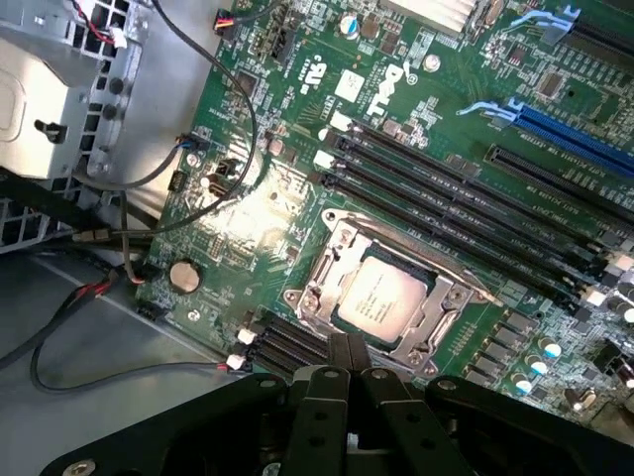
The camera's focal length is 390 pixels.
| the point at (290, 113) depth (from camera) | 0.214 metres |
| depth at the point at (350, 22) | 0.188 metres |
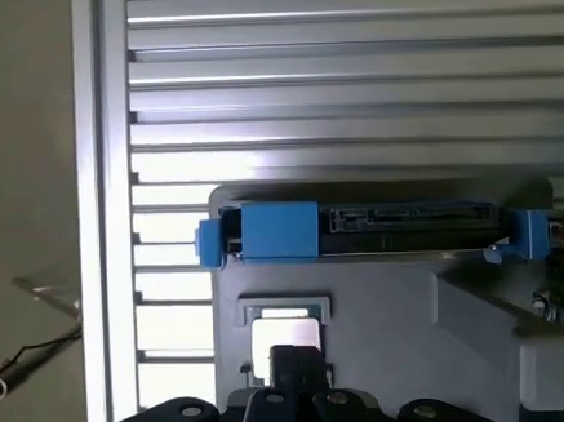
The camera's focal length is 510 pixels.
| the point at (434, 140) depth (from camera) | 0.327 metres |
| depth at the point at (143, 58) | 0.327 metres |
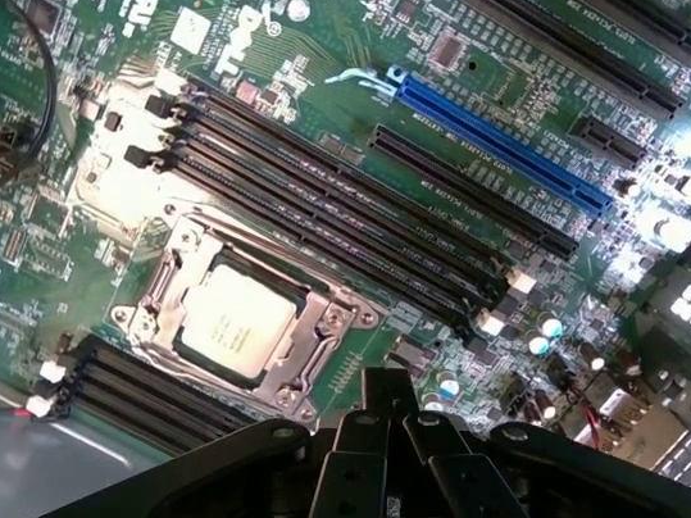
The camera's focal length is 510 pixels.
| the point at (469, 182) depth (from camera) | 0.188 metres |
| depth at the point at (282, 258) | 0.209 metres |
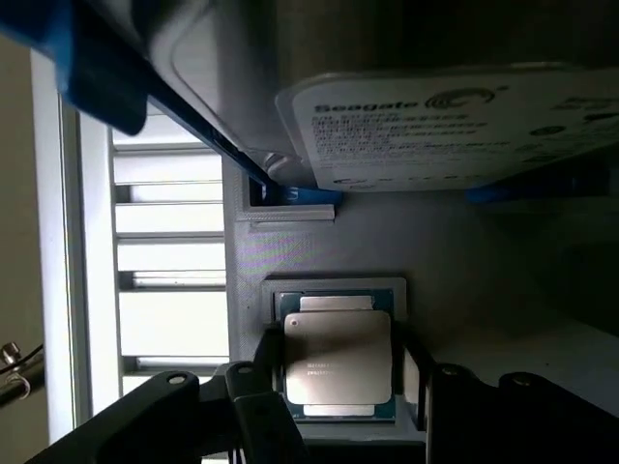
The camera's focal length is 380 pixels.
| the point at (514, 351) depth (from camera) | 0.158 metres |
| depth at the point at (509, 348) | 0.158 metres |
